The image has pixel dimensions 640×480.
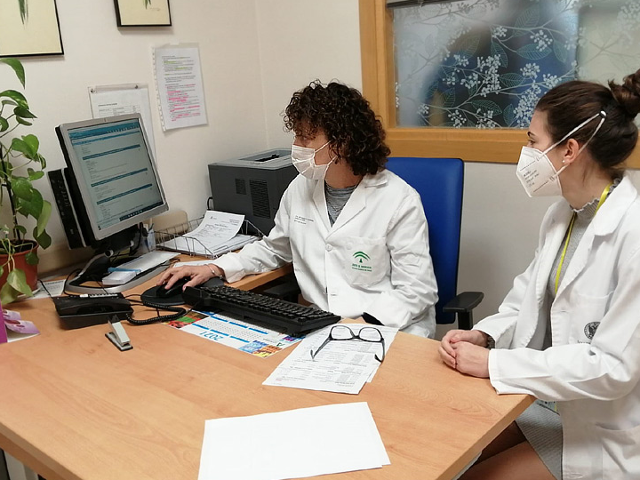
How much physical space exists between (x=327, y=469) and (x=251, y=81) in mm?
2187

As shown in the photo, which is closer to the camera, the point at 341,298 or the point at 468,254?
the point at 341,298

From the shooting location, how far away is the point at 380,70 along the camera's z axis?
2529mm

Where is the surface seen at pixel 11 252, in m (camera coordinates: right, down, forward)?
(-0.93, 0.04, 1.88)

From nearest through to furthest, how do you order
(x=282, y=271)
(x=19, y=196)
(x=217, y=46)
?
(x=19, y=196) → (x=282, y=271) → (x=217, y=46)

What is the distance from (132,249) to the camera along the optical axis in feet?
7.31

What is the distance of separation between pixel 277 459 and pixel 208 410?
0.74 feet

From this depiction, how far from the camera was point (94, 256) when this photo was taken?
7.10 feet

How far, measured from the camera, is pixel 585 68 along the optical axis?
2088mm

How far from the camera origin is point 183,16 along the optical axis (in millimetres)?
2566

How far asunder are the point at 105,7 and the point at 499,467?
2.01m

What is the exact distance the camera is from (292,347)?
1.51 meters

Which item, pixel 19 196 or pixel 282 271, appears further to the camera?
pixel 282 271

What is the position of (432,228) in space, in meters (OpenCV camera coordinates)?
(0.37, -0.04, 2.05)

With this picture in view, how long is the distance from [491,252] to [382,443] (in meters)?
1.45

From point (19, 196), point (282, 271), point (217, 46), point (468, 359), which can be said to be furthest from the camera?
point (217, 46)

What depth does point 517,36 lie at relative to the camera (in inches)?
86.2

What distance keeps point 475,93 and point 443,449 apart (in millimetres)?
1598

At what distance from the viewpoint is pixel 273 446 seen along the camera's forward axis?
1114 mm

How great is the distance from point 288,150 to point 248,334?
1381 mm

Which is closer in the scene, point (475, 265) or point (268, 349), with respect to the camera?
point (268, 349)

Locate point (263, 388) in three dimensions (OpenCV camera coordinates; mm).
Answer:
(-119, 312, 1319)

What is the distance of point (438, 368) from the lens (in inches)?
53.9
